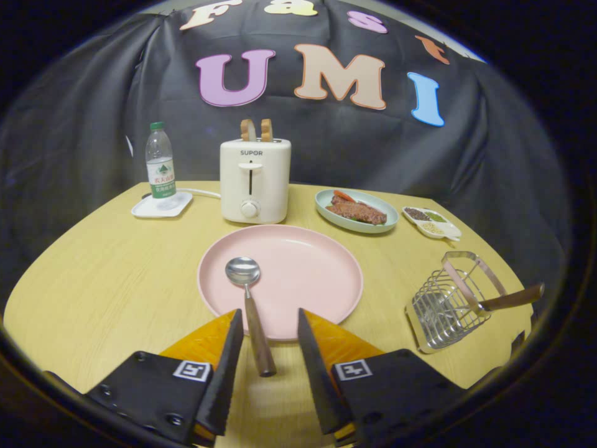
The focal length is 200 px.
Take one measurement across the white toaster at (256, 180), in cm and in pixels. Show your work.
True size ≈ 11.9 cm
Edge pixels: (220, 179), (288, 181)
Size in pixels = √((288 - 220)² + (181 - 179)²) = 68 px
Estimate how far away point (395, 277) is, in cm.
27.6
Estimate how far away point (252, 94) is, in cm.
57.0
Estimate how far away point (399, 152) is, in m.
0.64
